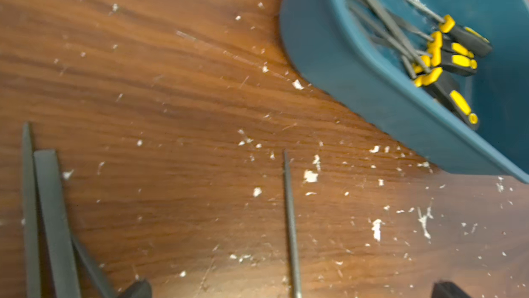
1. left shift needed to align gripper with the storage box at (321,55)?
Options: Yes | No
No
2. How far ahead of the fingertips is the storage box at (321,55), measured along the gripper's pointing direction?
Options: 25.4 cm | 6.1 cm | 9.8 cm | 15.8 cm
9.8 cm
